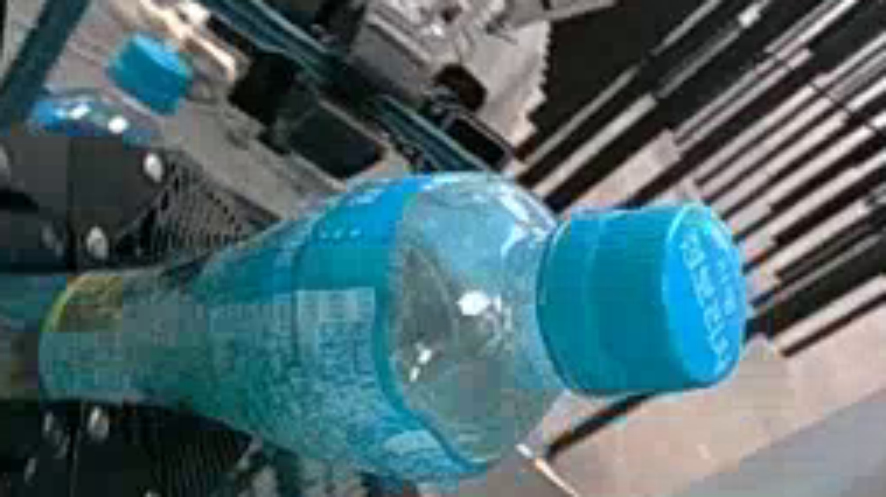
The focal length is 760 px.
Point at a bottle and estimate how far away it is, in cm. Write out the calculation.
Pixel: (383, 337)
Opposite edges: (392, 183), (392, 474)
Span in pixels = 474 − 183 = 291 px
Actual span ≈ 4.8 cm
Distance = focal length × actual span ÷ span in pixels = 760 × 4.8 ÷ 291 = 12.5 cm
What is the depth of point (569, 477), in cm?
139.1
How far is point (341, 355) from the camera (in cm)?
12.0
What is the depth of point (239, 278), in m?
0.136
